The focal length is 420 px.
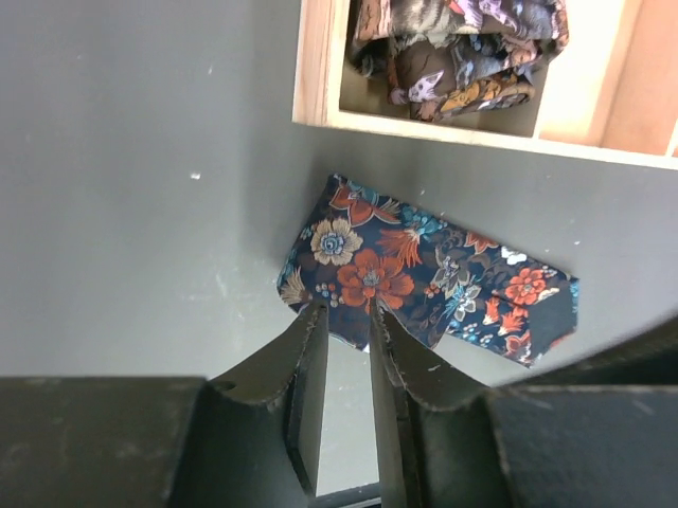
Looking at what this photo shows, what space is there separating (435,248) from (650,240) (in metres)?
0.27

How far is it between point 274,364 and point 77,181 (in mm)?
154

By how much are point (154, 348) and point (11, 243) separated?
0.08 meters

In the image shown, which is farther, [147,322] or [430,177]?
[430,177]

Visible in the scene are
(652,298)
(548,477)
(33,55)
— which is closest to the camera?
(548,477)

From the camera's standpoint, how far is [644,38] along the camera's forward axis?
261 millimetres

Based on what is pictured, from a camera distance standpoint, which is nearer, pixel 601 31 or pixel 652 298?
pixel 601 31

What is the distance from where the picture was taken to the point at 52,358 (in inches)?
8.03

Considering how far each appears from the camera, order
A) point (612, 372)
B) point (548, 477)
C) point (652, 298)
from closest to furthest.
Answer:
point (548, 477) < point (612, 372) < point (652, 298)

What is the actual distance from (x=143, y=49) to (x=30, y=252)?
0.10 m

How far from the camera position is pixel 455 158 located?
0.833ft

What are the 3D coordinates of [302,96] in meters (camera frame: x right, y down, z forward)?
(-0.020, -0.074, 0.194)

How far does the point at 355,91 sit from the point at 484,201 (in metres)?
0.12

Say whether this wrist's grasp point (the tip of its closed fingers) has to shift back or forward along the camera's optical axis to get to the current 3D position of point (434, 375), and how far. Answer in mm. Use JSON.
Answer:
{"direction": "back", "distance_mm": 69}

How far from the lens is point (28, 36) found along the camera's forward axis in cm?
16.4

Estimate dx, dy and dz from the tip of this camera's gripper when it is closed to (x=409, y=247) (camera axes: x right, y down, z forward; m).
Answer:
(0.028, -0.023, 0.036)

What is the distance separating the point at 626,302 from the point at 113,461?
1.409 feet

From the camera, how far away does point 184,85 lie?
0.19 m

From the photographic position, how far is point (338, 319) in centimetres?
18.7

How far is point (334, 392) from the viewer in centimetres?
27.6

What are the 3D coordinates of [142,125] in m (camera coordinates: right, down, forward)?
(-0.092, -0.059, 0.187)

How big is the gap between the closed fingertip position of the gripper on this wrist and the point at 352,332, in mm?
41

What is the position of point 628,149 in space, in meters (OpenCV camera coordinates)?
(0.188, -0.070, 0.271)

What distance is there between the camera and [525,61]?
17.3cm

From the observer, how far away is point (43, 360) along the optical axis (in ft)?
0.67

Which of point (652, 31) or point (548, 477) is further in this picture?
point (652, 31)

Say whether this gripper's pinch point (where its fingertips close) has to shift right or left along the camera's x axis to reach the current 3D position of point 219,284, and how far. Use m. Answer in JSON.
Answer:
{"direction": "left", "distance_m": 0.068}
